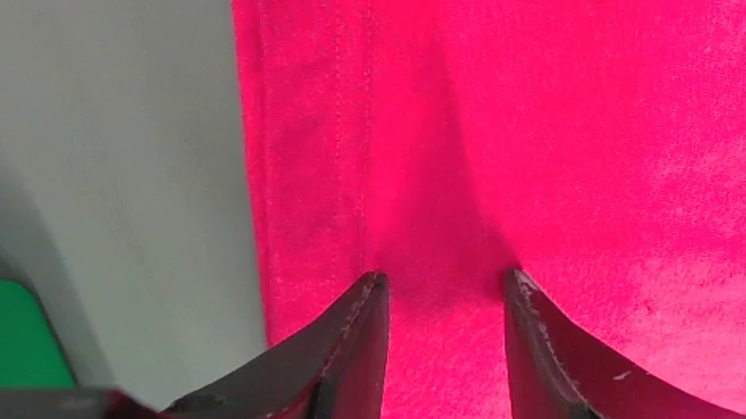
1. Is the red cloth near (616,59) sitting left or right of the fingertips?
Right.
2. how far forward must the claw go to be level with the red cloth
2.3 centimeters.
